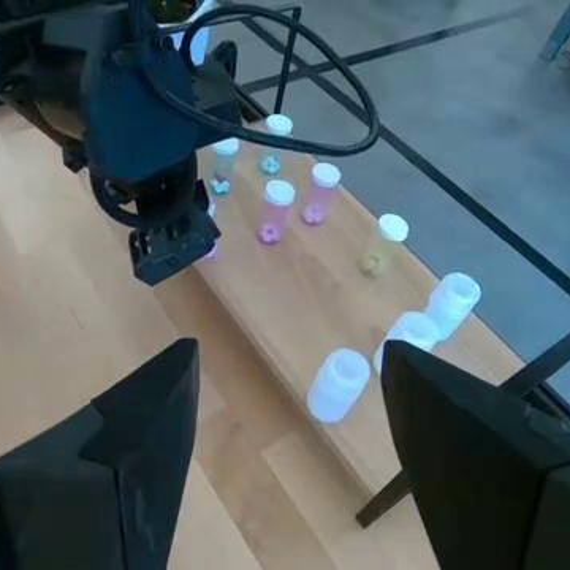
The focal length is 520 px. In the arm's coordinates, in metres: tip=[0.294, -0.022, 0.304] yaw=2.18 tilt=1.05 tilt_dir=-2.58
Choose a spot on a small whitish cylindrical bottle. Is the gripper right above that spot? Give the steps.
Small whitish cylindrical bottle: pixel (342, 379)
Spot straight below the gripper: below the picture
Gap right in the picture ≈ 0.077 m
Gap up in the picture ≈ 0.113 m
Picture right, in the arm's axes = (cos(yaw), sin(yaw)) = (cos(2.18), sin(2.18)) = (-0.572, 0.820)
Picture up, in the arm's axes = (-sin(yaw), cos(yaw)) = (-0.820, -0.572)
Move = gap right × picture right + gap up × picture up = 0.077 × (-0.572, 0.820) + 0.113 × (-0.820, -0.572) = (-0.137, -0.001) m
Target = tip + move = (0.294, -0.022) + (-0.137, -0.001) = (0.157, -0.023) m
Distance to move = √((-0.137)² + (-0.001)²) = 0.137 m
Lined up (within 0.02 m)? 0.137 ≥ 0.02, so no
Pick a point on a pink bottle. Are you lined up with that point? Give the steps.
Pink bottle: pixel (279, 195)
Spot straight below the gripper: below the picture
Gap right in the picture ≈ 0.040 m
Gap up in the picture ≈ 0.290 m
Picture right, in the arm's axes = (cos(yaw), sin(yaw)) = (cos(2.18), sin(2.18)) = (-0.572, 0.820)
Picture up, in the arm's axes = (-sin(yaw), cos(yaw)) = (-0.820, -0.572)
Move = gap right × picture right + gap up × picture up = 0.040 × (-0.572, 0.820) + 0.290 × (-0.820, -0.572) = (-0.261, -0.133) m
Target = tip + move = (0.294, -0.022) + (-0.261, -0.133) = (0.033, -0.155) m
Distance to move = √((-0.261)² + (-0.133)²) = 0.293 m
Lined up (within 0.02 m)? 0.293 ≥ 0.02, so no
